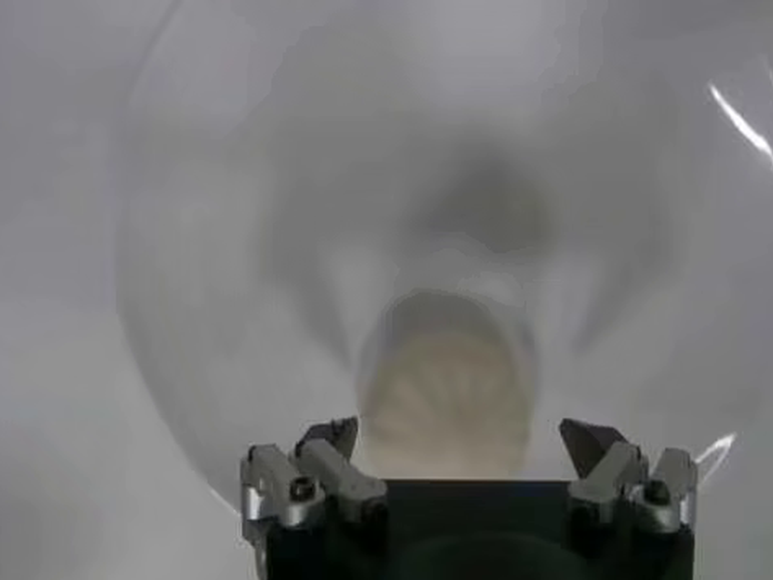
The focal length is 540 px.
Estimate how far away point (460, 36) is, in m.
0.240
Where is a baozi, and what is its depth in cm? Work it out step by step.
Location: (446, 386)
Opposite edges: (363, 405), (530, 405)
Size in the image = 530 − 363 = 167 px
Actual size ≈ 8.3 cm
Depth = focal length × actual size ÷ size in the image = 540 × 8.3 ÷ 167 = 26.8 cm
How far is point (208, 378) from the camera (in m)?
0.235
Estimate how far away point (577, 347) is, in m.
0.268
